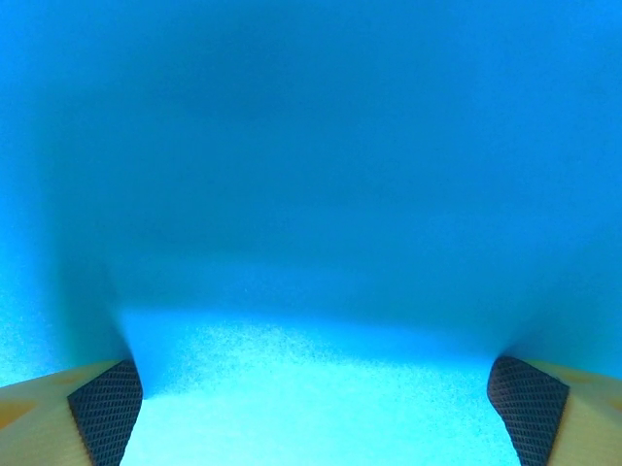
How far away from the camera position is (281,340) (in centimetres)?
8.9

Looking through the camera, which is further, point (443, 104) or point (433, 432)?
point (433, 432)

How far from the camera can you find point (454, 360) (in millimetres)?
91

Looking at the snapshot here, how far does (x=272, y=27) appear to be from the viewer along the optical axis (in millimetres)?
66

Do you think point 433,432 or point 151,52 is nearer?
point 151,52

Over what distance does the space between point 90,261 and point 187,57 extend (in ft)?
0.16

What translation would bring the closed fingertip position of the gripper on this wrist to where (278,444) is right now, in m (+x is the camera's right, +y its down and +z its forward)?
(-0.010, 0.021, 0.008)

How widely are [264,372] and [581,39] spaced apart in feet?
0.31

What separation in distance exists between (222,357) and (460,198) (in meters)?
0.07

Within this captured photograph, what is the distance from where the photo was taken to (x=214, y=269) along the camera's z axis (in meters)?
0.08

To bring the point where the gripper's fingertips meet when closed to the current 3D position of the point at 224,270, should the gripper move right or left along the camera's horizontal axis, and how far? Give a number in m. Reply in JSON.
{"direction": "left", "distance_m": 0.020}

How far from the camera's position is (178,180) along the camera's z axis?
0.08 m

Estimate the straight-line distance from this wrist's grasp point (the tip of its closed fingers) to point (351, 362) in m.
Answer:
0.009

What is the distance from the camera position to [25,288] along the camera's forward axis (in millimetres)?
85

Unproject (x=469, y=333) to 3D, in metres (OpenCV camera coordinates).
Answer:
(0.037, 0.023, 0.088)

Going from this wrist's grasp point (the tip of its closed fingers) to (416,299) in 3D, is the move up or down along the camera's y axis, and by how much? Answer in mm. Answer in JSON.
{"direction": "up", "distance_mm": 21}

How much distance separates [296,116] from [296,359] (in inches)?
2.20

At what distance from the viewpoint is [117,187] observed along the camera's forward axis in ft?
0.25

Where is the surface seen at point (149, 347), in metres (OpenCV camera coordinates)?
(-0.039, 0.026, 0.090)

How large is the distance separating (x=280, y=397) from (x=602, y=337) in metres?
0.08

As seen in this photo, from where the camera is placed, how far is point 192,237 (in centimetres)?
8.0

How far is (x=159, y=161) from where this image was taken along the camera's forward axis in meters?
0.07

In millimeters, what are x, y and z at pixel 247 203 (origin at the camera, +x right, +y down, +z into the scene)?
(-13, -7, 77)

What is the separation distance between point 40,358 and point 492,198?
110 mm

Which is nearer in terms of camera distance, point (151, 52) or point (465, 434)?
point (151, 52)
